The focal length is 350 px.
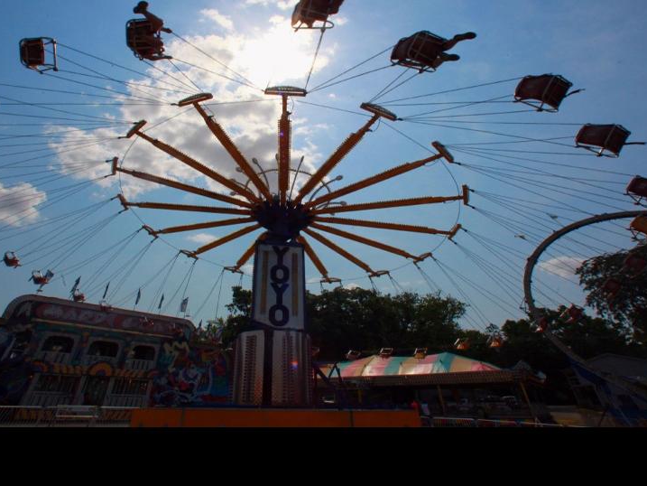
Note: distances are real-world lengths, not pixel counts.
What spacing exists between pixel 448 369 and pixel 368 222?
49.3 ft

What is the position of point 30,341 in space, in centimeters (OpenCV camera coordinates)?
(-1944, 648, 2157)

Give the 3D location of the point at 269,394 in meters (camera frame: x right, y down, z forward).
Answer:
(-1.98, 5.38, 12.27)

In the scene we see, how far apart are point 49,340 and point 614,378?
32.0 metres

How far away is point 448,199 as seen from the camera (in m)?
16.8

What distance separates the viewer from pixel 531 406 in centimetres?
2292

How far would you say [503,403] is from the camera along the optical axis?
27153 mm

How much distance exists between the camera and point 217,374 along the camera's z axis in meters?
28.6

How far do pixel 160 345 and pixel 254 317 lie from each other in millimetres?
17592

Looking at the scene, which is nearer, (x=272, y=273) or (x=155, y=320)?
(x=272, y=273)

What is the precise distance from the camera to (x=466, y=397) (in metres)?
31.3

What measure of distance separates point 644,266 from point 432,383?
48.9 ft

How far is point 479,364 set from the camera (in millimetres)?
25816

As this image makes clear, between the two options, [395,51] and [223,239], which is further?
[223,239]

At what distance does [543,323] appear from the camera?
18.2m

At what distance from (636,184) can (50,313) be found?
110 ft

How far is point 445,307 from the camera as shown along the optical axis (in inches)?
2219

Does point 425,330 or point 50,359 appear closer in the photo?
point 50,359

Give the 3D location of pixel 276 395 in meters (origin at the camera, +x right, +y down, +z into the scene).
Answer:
(-1.72, 5.39, 12.25)

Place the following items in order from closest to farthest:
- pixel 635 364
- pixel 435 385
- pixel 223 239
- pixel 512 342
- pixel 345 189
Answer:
1. pixel 345 189
2. pixel 223 239
3. pixel 435 385
4. pixel 635 364
5. pixel 512 342

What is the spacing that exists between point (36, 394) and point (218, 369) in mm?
12362

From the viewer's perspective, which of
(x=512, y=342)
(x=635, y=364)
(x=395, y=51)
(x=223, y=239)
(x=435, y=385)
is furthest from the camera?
(x=512, y=342)

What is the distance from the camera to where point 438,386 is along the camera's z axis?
1037 inches
